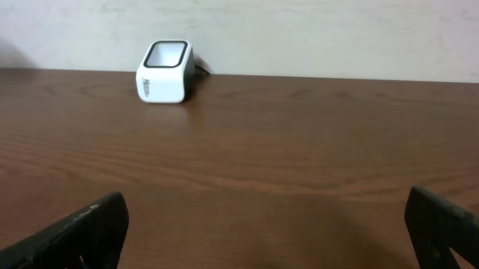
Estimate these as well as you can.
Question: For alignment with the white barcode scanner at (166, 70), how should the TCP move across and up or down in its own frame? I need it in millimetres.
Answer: 169 millimetres to the left, 57 millimetres down

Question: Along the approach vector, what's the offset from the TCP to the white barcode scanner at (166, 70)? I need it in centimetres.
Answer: 39.8 centimetres

